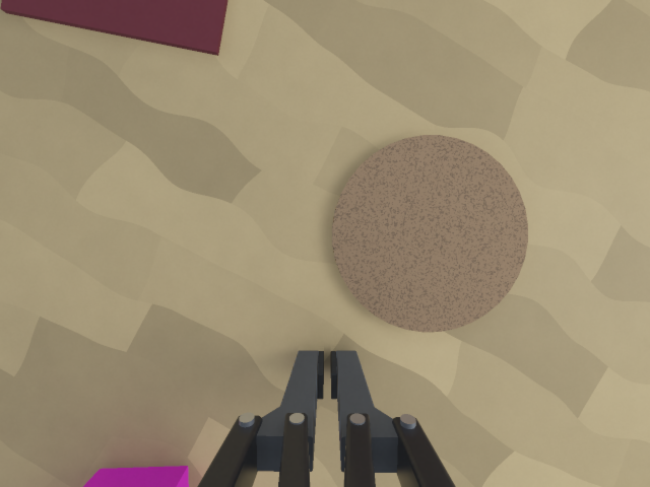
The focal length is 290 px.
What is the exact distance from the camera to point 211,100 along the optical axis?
0.448 feet

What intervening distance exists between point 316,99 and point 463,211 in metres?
0.087

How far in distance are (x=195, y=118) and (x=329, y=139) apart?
0.209 feet

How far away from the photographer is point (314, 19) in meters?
0.136

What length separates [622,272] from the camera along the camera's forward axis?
143 mm

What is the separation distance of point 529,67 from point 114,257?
0.714ft

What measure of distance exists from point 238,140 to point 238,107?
1.6 cm

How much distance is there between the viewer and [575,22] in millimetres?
139

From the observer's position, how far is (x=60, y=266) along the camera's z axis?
0.450 feet

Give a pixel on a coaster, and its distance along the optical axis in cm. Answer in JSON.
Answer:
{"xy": [430, 233], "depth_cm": 13.6}

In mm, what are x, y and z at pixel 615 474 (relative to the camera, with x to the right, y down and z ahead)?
(146, 116, 146)

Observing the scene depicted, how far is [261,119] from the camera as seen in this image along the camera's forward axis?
13.7 centimetres

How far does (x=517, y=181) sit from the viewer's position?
0.141 meters

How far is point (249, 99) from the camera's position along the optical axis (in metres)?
0.137

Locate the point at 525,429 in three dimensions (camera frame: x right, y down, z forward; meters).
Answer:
(0.100, 0.093, 0.144)
